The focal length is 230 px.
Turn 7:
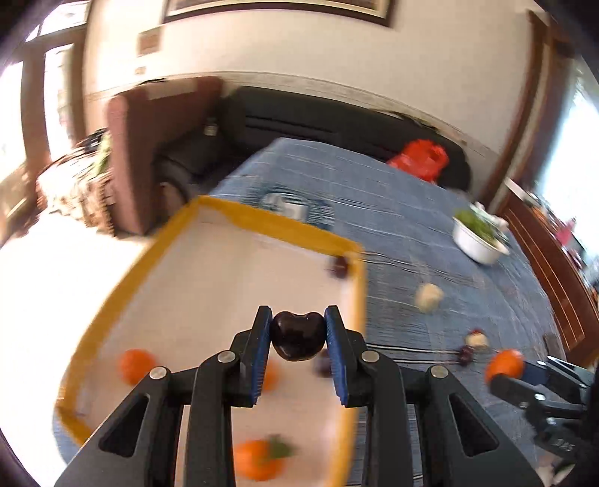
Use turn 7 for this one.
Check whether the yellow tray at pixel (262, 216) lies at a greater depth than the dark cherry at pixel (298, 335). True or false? true
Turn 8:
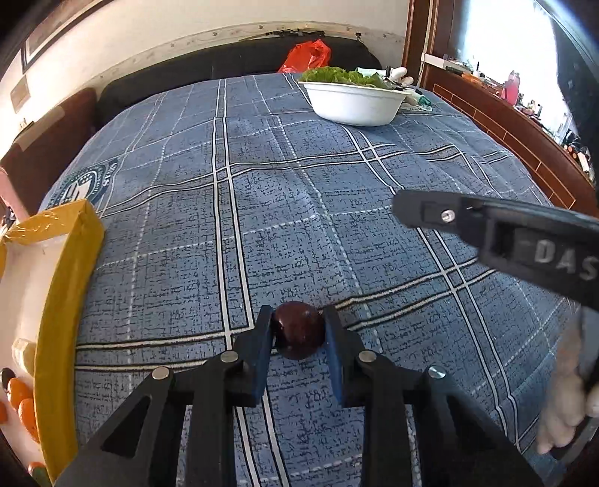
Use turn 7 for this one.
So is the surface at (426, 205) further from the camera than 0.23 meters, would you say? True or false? true
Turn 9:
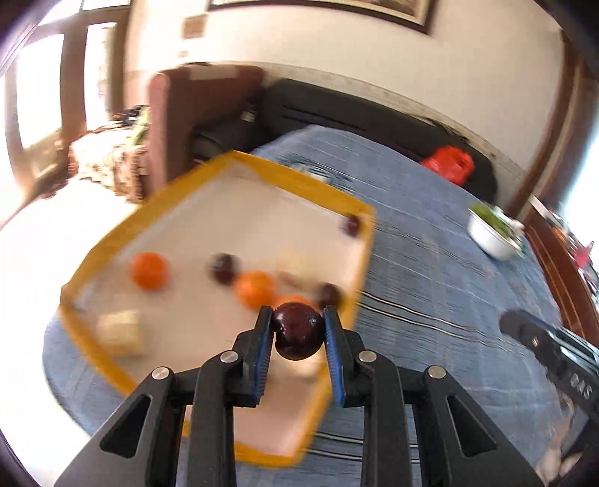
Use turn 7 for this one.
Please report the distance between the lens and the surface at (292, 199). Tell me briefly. The camera is 0.409 meters from the surface at (292, 199).
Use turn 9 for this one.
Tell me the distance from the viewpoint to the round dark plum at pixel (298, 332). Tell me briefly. 0.101 meters from the camera.
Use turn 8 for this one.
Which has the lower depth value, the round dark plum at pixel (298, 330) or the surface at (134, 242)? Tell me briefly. That's the round dark plum at pixel (298, 330).
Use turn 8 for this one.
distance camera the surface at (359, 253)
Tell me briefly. It's roughly 0.154 meters from the lens.
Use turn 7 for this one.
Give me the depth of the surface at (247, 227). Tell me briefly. I'd estimate 0.308 meters.
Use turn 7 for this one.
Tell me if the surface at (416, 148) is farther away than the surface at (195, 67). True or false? false
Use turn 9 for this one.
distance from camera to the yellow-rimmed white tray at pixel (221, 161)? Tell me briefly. Close to 0.307 meters.
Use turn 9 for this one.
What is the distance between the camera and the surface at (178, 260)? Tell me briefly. Close to 0.213 meters.
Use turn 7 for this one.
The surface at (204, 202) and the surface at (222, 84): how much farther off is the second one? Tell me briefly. That's about 1.085 meters.
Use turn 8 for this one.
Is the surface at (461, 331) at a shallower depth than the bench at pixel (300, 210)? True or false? true
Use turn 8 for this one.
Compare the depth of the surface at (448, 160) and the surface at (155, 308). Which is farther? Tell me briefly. the surface at (448, 160)
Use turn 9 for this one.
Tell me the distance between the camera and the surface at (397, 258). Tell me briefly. Somewhere near 0.304 meters.
